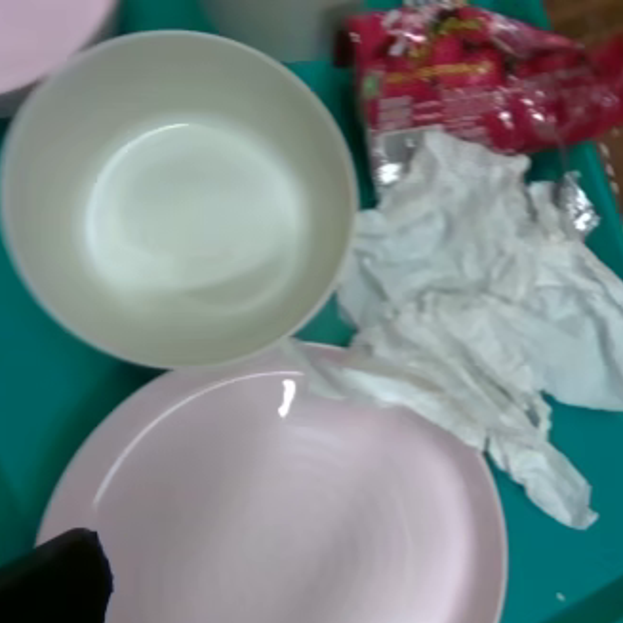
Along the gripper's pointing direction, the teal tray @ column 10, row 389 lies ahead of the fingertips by 140 millimeters.
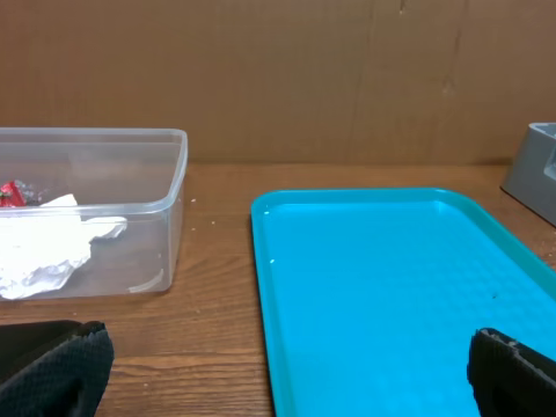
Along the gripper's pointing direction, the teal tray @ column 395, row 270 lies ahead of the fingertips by 255 millimeters.
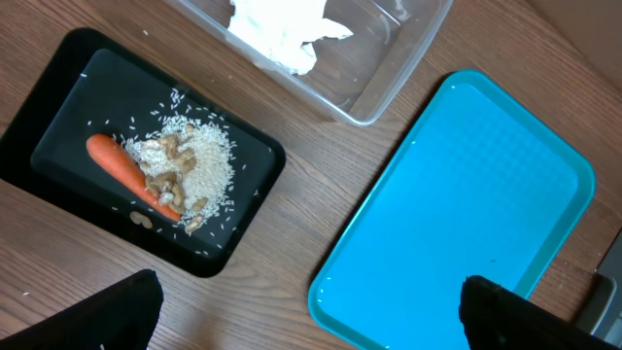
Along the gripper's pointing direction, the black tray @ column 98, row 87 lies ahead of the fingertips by 306 millimeters.
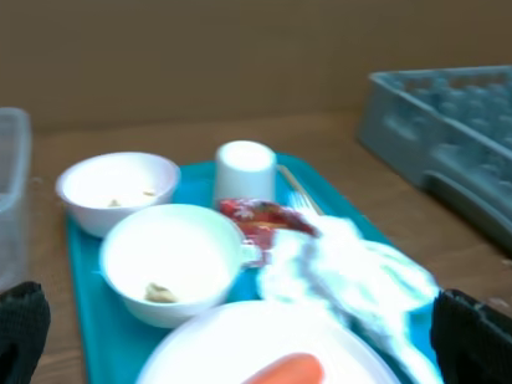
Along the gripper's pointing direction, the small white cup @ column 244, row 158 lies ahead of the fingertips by 305 millimeters.
